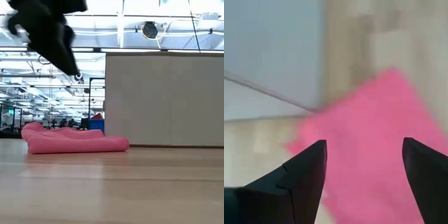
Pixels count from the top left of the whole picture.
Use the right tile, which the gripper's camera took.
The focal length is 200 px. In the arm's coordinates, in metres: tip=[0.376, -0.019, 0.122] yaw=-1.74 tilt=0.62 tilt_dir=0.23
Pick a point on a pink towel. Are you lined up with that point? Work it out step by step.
Pink towel: at (378, 143)
Going straight down, the gripper lands at: (388, 154)
Error right in the image ~ -0.011 m
Error up in the image ~ 0.013 m
Image right, in the arm's axes = (cos(yaw), sin(yaw)) = (cos(-1.74), sin(-1.74)) = (-0.168, -0.986)
Image up, in the arm's axes = (-sin(yaw), cos(yaw)) = (0.986, -0.168)
Move = error right * image right + error up * image up = -0.011 * (-0.168, -0.986) + 0.013 * (0.986, -0.168) = (0.015, 0.009) m
New position = tip + move = (0.376, -0.019) + (0.015, 0.009) = (0.391, -0.010) m
Distance to move = sqrt(0.015**2 + 0.009**2) = 0.017 m
Lined up (within 0.02 m)? 0.017 < 0.02, so yes
